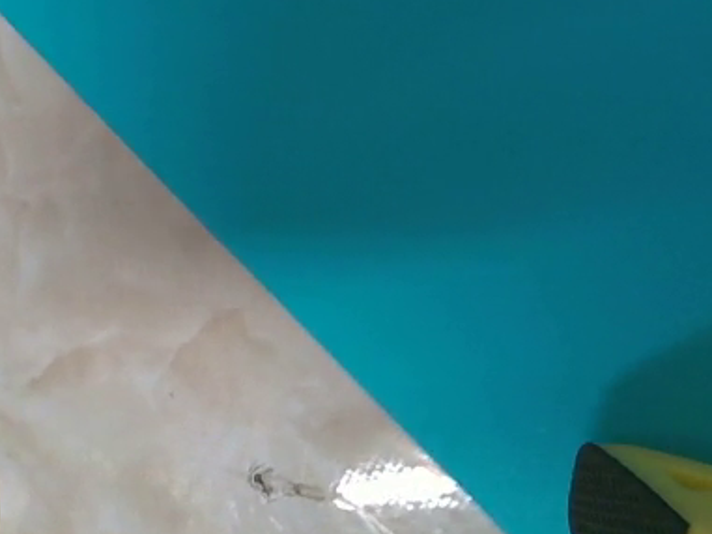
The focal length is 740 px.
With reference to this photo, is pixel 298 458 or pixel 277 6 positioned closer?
pixel 277 6

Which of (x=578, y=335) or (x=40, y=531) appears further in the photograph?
(x=40, y=531)

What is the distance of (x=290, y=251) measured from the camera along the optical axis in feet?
0.368

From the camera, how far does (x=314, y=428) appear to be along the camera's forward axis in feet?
0.393

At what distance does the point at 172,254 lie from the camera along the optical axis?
4.79 inches

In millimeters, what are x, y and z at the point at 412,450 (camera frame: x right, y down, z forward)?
(8, 27, 113)

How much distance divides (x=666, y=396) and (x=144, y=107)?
86mm

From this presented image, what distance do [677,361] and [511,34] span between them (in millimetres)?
45

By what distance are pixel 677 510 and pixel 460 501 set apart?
1.60 inches

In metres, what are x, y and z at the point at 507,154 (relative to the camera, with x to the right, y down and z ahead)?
(0.019, -0.014, 0.095)

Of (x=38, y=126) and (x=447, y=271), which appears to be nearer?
(x=447, y=271)

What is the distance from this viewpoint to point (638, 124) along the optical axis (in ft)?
0.288

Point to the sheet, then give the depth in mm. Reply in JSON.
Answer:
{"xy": [434, 28], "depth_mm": 94}

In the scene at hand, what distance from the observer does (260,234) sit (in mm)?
113

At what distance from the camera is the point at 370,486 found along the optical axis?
0.118 m

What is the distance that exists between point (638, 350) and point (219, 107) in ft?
0.220

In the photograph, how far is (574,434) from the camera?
102 mm

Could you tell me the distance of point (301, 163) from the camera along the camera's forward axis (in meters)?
0.107
